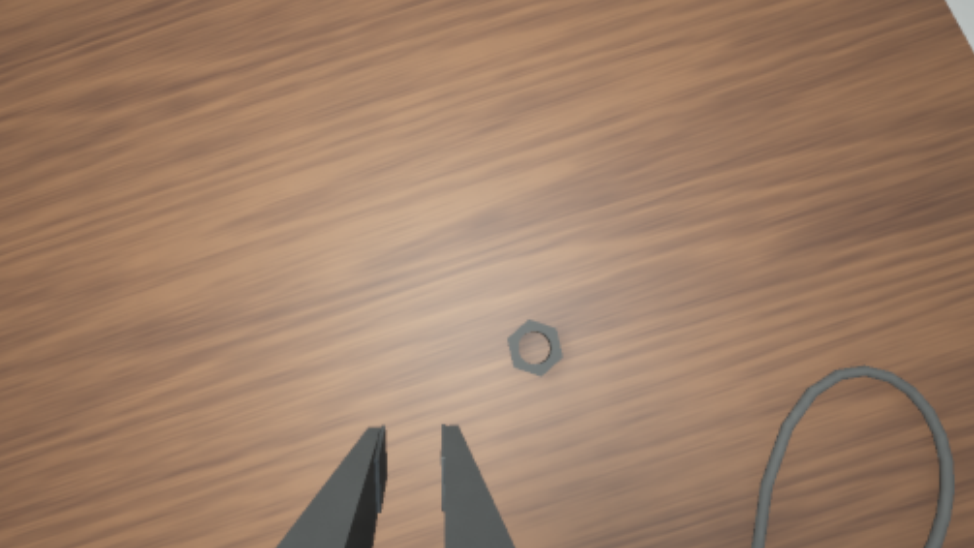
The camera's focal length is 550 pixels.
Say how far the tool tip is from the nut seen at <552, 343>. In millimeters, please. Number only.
216
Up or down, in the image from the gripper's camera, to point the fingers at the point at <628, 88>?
up
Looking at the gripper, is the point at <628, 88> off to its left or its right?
right
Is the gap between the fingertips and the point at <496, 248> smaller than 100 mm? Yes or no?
No.
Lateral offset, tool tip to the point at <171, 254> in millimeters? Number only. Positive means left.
191
